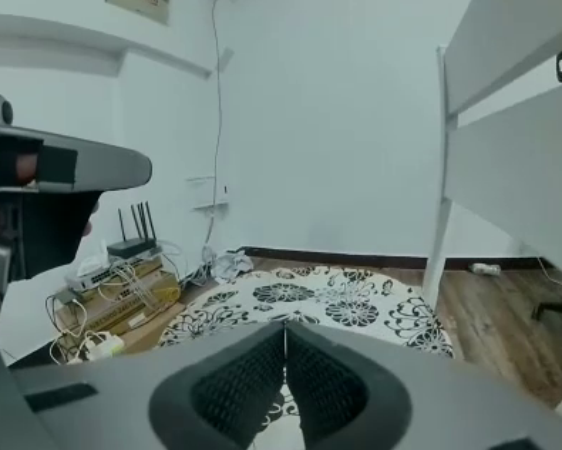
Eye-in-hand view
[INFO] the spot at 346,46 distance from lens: 97 centimeters
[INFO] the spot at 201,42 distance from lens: 110 centimeters
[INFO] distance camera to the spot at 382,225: 119 centimeters
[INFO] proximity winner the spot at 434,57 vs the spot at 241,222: the spot at 434,57
